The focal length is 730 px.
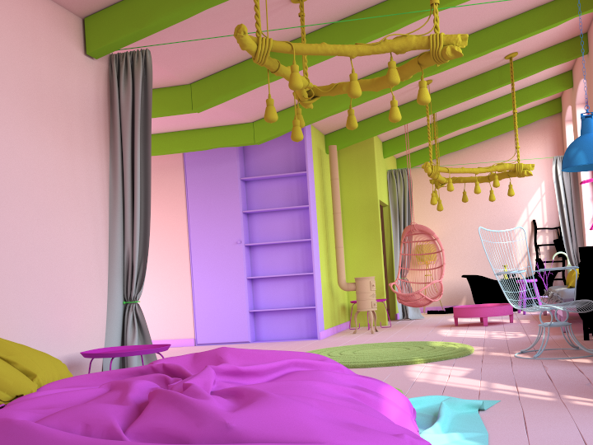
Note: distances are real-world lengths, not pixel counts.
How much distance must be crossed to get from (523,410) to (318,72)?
17.7 ft

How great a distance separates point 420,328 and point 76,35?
22.8 ft

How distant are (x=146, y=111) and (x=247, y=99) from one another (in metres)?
2.86

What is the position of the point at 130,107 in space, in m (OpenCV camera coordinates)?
(-1.31, -0.90, 5.88)

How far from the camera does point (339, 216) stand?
10840 mm

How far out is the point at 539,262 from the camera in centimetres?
1425

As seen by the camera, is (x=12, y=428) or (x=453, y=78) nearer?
(x=12, y=428)

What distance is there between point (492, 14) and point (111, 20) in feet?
15.5

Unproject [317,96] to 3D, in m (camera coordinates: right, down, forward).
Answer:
(0.18, -1.09, 6.40)

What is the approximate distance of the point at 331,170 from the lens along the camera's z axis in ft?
35.8

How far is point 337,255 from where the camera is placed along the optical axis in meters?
10.8

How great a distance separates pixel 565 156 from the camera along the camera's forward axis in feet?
21.8

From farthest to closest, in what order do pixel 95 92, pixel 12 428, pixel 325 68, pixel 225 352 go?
pixel 325 68, pixel 95 92, pixel 225 352, pixel 12 428

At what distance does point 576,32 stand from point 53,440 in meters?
9.82

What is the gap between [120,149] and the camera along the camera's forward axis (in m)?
5.89

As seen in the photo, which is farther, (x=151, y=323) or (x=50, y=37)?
(x=151, y=323)

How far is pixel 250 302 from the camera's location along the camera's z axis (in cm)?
1044

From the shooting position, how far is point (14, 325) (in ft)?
15.0

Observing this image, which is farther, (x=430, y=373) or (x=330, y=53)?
(x=430, y=373)

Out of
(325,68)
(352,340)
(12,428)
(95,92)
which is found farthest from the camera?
(352,340)

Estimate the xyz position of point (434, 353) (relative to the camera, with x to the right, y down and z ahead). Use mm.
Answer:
(1325, 1253, 6912)

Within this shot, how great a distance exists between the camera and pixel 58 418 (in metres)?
2.65

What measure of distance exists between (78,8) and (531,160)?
1111cm
